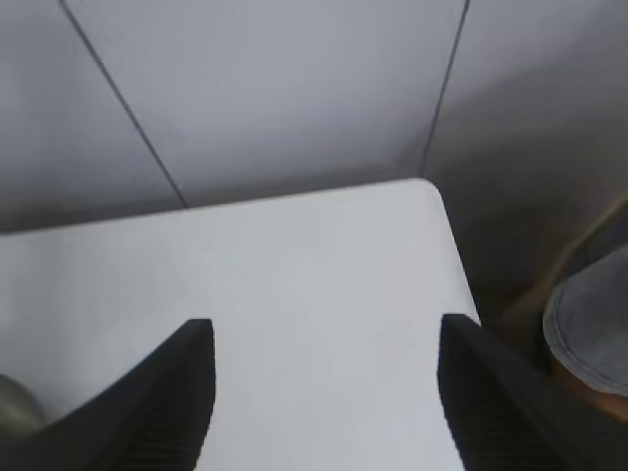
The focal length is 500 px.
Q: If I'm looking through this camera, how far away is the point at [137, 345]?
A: About 55.5 cm
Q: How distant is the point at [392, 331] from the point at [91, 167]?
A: About 40.2 cm
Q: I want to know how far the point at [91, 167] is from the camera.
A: About 60.3 cm
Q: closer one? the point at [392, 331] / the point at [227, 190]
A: The point at [392, 331]
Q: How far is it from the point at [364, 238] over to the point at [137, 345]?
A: About 28.7 cm
